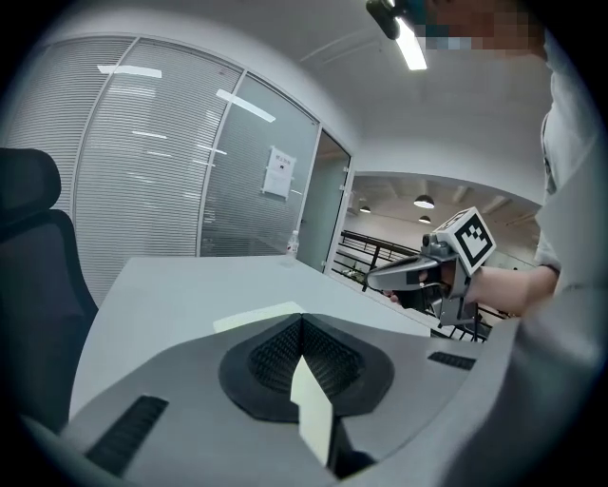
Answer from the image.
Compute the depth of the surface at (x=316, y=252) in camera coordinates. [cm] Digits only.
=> 244.2
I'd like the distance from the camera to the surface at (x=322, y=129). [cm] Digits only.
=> 164.0
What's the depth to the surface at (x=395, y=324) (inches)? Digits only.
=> 18.0
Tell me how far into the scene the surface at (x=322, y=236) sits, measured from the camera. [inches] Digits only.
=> 94.0
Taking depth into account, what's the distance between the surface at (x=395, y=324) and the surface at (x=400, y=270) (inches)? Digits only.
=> 18.2
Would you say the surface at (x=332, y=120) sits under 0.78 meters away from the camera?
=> No
